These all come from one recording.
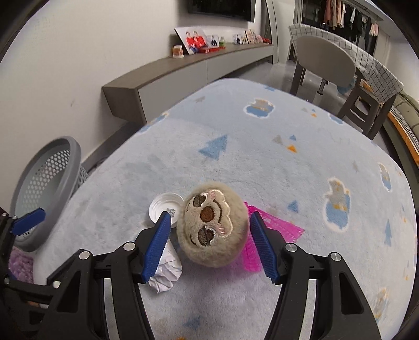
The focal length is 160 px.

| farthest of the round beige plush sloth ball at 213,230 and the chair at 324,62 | chair |
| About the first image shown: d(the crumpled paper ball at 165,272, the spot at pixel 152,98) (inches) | 27.8 |
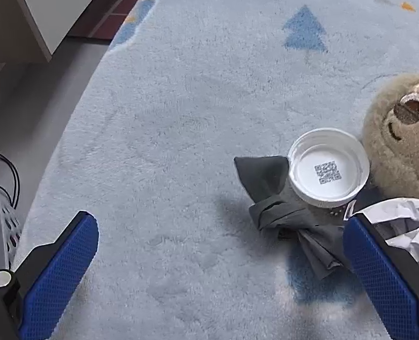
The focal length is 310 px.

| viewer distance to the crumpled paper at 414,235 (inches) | 4.0 |
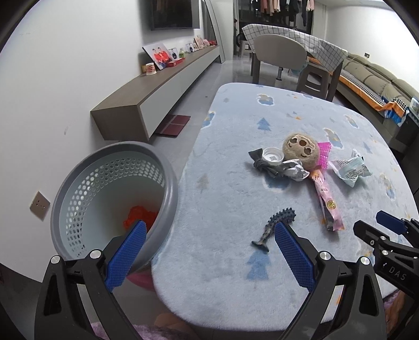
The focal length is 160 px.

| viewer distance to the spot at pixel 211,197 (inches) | 9.4 |
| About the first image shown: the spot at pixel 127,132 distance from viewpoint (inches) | 36.0 |
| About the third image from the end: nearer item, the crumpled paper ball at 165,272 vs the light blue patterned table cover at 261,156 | crumpled paper ball |
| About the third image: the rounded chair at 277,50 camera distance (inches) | 30.3 |
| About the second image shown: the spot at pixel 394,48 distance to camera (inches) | 7.5 |
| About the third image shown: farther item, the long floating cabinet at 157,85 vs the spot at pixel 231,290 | long floating cabinet at 157,85 |
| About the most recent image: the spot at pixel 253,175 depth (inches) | 10.4 |
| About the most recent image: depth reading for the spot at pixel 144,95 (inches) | 26.1 |
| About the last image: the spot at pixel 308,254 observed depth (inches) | 2.6 |
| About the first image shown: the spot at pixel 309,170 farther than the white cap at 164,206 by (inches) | 1.4 |
